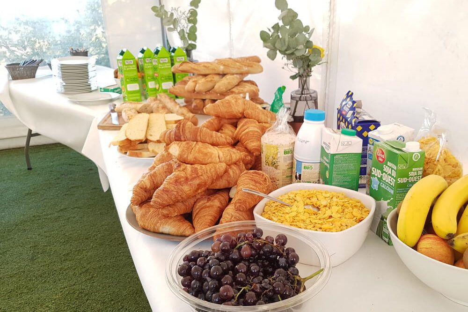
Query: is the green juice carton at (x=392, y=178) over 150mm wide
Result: No.
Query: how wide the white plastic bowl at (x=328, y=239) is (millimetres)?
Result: Roughly 198mm.
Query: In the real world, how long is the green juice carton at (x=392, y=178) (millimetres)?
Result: Roughly 172mm.
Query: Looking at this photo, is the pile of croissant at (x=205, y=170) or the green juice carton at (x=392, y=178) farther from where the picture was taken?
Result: The pile of croissant.
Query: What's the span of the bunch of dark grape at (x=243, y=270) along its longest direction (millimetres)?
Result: Roughly 227mm.
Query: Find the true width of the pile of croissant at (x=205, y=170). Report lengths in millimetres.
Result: Roughly 359mm.
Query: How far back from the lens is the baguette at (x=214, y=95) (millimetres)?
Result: Roughly 1936mm.
